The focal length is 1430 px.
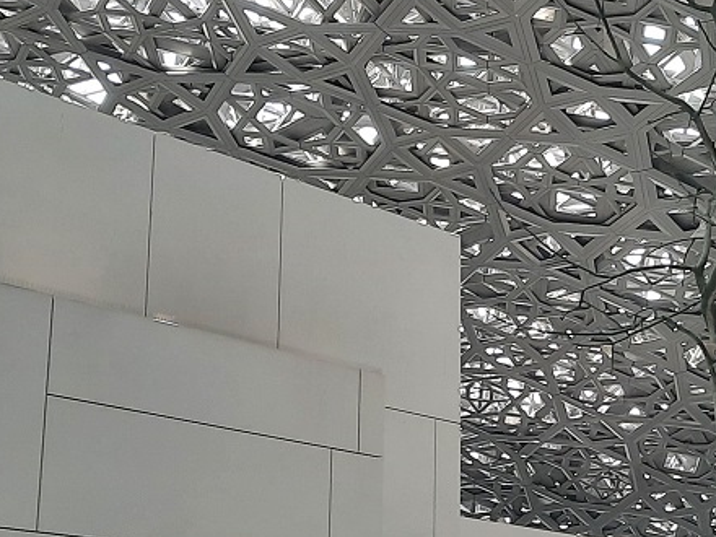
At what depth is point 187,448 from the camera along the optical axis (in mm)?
16814

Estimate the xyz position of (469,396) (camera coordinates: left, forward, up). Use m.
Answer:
(-3.52, 44.82, -4.03)

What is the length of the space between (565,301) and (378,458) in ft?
66.0

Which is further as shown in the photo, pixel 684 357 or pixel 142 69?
pixel 684 357

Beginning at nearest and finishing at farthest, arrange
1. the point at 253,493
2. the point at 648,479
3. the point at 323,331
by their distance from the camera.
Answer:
the point at 253,493, the point at 323,331, the point at 648,479

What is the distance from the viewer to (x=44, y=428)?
15.7 metres

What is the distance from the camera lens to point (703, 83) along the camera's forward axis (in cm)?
2857

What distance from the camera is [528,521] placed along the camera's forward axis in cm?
5068

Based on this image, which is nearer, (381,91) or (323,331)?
(323,331)

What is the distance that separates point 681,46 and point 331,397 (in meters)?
12.8

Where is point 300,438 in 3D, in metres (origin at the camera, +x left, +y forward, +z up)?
(0.71, 17.94, -2.13)

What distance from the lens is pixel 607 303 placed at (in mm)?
38207

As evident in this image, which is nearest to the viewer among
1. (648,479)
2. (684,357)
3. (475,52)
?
(475,52)

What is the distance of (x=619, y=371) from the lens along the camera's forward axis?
42101mm

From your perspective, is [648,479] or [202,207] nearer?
[202,207]

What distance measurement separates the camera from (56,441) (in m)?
15.7

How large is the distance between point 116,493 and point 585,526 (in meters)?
36.2

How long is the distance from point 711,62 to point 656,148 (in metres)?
4.14

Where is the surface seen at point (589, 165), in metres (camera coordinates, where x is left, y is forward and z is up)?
(-5.26, 32.30, 2.34)

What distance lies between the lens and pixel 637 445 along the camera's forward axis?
4498 centimetres

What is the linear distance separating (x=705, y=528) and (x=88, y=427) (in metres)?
35.5

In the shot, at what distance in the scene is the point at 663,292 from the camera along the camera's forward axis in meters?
37.8

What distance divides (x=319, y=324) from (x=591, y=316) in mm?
19909
